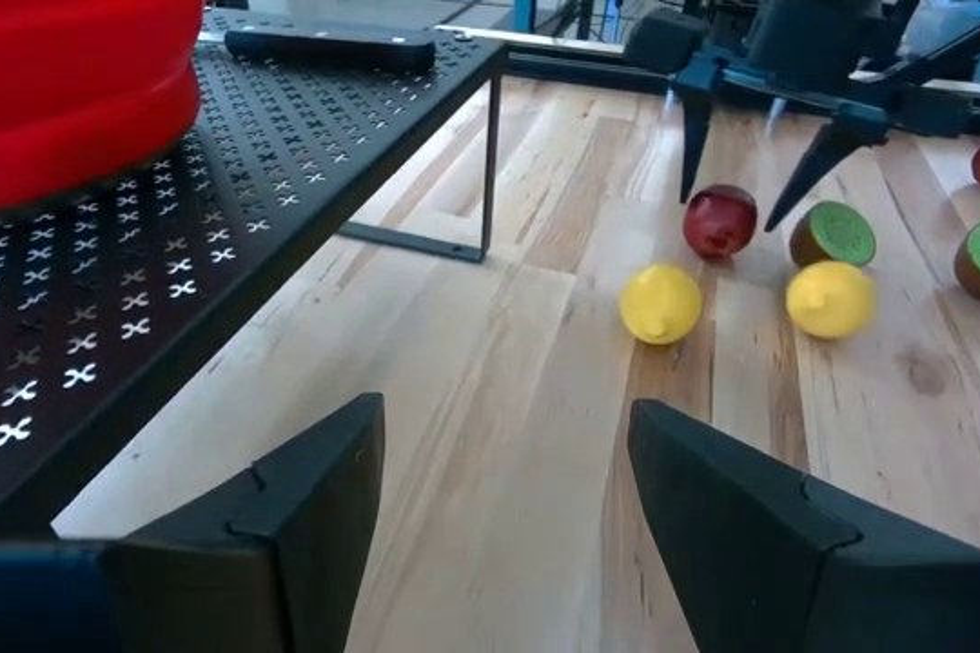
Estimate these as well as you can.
To line the tool tip up with the slim dark knife at [401, 53], do you move up or down in the image? Answer: up
Estimate the left/right move needed to align the gripper with the slim dark knife at [401, 53]. [inches] Digits only. Positive means right. Answer: -1.5
How far off is the yellow toy lemon at [663, 292] from the hand's fingertips? [inches] Digits only. Answer: 9.2
If the hand keeps moving straight where it points, how far until the fingertips are level with the slim dark knife at [401, 53]? [inches] Digits only. Answer: 7.8
